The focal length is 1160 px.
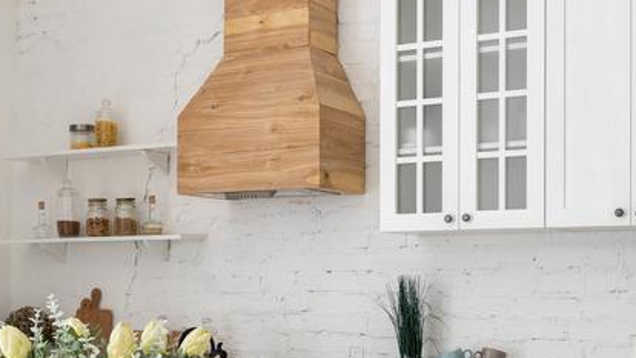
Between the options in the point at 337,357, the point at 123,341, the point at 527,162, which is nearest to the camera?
the point at 123,341

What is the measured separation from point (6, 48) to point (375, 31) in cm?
199

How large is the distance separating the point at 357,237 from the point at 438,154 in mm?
706

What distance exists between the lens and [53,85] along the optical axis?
5562 millimetres

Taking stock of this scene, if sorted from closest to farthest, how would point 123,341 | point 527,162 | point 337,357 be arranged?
point 123,341 → point 527,162 → point 337,357

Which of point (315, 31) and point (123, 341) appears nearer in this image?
point (123, 341)

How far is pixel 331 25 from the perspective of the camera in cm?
476

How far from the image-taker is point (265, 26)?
467cm

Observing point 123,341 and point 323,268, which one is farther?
point 323,268

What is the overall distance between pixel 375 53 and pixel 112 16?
1.40 meters

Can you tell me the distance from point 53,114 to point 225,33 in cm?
123

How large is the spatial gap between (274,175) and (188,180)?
1.41 feet

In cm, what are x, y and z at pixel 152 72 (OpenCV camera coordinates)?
(-76, -49, 528)

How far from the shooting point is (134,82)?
5.33m

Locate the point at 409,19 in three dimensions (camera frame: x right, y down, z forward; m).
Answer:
(0.33, -0.59, 4.28)

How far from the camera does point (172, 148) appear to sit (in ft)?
16.5

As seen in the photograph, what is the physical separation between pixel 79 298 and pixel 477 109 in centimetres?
230

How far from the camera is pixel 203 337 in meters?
2.49

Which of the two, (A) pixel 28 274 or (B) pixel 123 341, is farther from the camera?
(A) pixel 28 274

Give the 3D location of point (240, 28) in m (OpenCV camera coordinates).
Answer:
(-0.32, -0.62, 4.74)

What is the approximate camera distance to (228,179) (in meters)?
4.62

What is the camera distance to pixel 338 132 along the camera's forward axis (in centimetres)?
454

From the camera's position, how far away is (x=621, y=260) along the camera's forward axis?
13.9 feet
